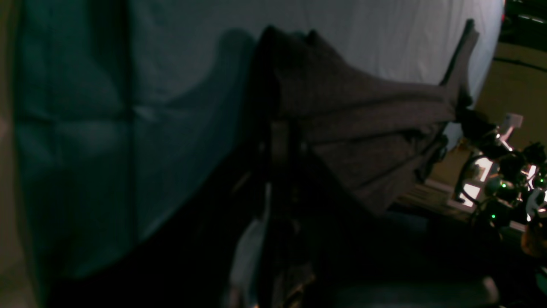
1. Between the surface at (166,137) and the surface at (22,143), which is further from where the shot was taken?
The surface at (166,137)
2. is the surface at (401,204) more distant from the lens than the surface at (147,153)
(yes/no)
Yes
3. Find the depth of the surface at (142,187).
10.7 cm
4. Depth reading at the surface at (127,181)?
10.1 cm
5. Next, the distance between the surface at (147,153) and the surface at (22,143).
3.9 cm
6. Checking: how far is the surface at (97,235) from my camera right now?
9.9 cm
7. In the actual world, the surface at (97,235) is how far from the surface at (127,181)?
2.6 cm
